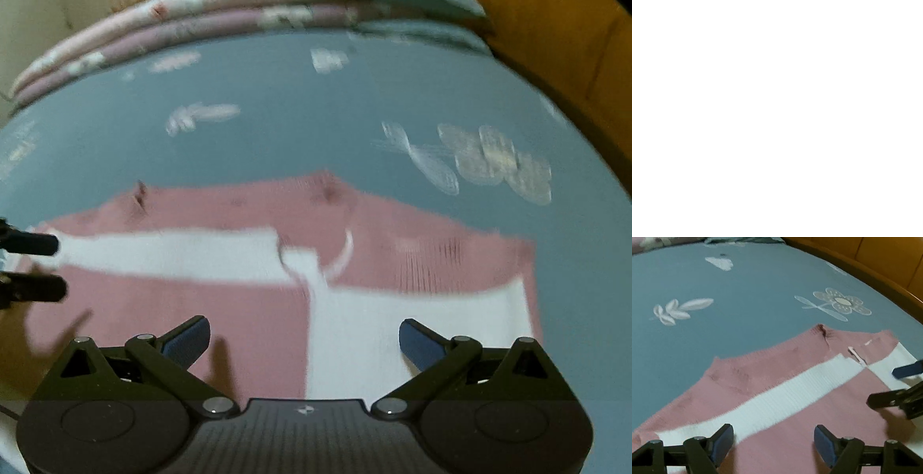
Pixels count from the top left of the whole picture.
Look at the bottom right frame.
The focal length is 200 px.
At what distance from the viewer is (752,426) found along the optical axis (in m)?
0.182

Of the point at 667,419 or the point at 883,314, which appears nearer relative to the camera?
the point at 667,419

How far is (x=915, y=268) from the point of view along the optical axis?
0.565m

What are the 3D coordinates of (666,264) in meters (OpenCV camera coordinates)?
(-0.338, -0.291, 0.509)

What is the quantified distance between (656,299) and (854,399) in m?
0.392

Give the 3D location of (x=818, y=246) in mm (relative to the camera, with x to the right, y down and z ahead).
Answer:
(200, -536, 868)

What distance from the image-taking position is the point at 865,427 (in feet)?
0.663

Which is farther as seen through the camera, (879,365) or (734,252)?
(734,252)

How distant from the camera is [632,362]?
215 millimetres

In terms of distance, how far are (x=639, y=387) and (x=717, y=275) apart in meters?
0.361

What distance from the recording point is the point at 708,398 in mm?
195

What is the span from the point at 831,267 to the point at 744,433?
2.467 ft

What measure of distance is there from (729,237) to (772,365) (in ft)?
2.648

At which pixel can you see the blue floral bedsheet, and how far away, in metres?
(668,333), 0.268 metres

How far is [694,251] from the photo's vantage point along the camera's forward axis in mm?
645

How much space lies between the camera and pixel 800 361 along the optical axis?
0.262 meters

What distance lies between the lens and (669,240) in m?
0.654

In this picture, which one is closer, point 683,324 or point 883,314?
point 683,324
